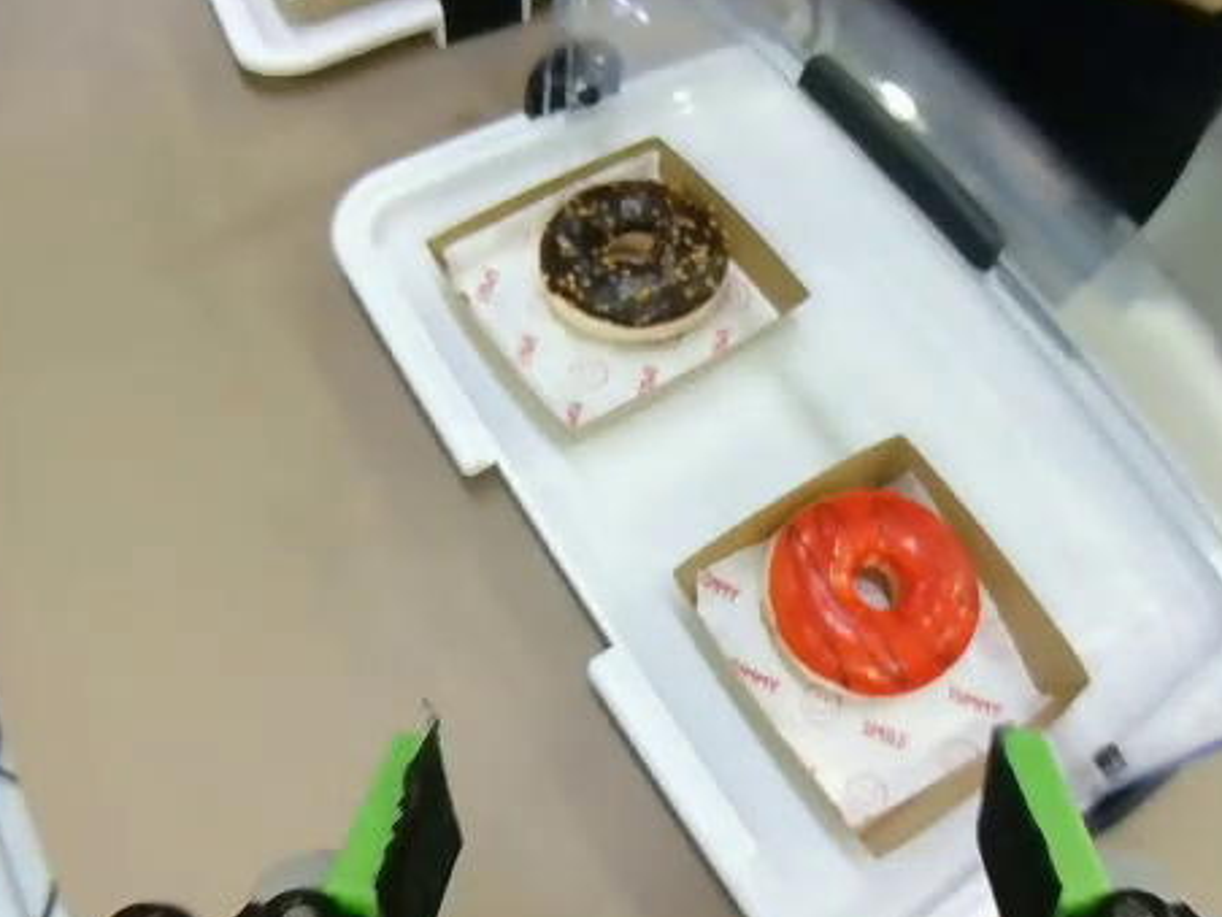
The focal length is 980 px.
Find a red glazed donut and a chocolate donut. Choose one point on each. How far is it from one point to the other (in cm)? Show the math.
Red glazed donut: pixel (842, 542), depth ≈ 40.3 cm
Chocolate donut: pixel (631, 255), depth ≈ 47.0 cm
Offset in the image plane ≈ 16.4 cm
Depth offset = 47.0 - 40.3 = 6.7 cm
Straight-line distance = sqrt(offset in the image plane^2 + depth offset^2) = sqrt(16.4^2 + 6.7^2) = 17.7 cm
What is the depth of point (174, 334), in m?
0.45
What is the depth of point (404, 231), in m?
0.48
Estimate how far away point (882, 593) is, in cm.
42.1
